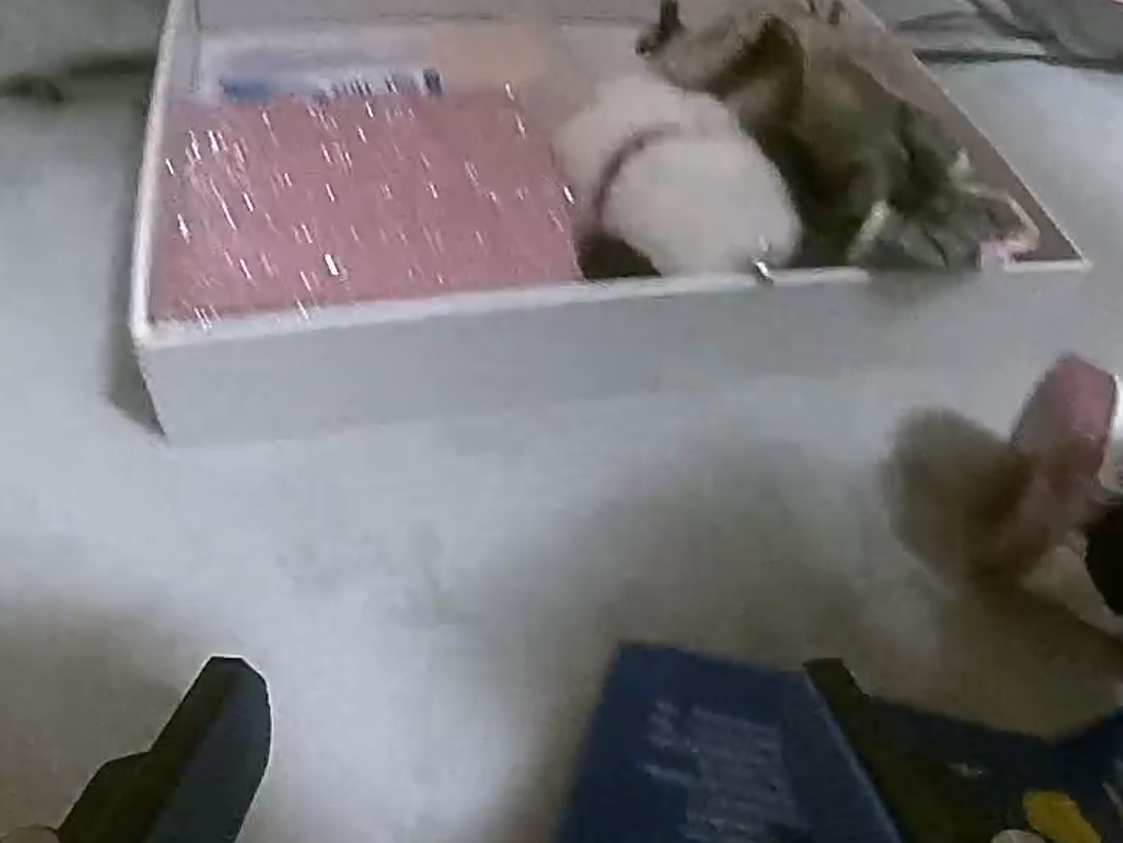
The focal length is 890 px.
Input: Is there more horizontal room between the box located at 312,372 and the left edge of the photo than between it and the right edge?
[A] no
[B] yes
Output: A
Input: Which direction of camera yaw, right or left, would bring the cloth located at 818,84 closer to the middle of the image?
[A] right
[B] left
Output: A
